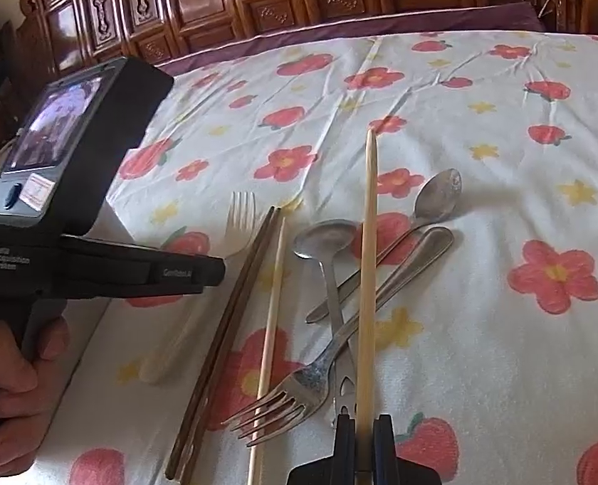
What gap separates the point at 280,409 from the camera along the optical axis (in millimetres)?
212

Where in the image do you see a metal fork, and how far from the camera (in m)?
[286,397], 0.215 m

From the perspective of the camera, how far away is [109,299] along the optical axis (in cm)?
32.2

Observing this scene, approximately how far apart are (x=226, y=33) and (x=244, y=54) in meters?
0.286

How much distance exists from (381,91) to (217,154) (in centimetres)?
18.3

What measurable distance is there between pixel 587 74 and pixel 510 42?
0.438ft

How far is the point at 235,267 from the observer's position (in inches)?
11.94

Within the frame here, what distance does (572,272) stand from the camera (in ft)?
0.714

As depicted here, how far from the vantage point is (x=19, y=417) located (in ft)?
0.514

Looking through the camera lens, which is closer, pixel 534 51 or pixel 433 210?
pixel 433 210

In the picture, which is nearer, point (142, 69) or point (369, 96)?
point (142, 69)

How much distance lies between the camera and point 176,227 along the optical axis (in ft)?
1.204

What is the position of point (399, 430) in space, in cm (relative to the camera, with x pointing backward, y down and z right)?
(-18.4, 8.6, 4.5)

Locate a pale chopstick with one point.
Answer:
[366, 269]

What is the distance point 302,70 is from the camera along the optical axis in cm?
56.3

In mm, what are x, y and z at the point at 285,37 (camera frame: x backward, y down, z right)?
(-1151, -585, -56)

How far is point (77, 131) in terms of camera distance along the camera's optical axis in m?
0.151

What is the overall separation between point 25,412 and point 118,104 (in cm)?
13.4
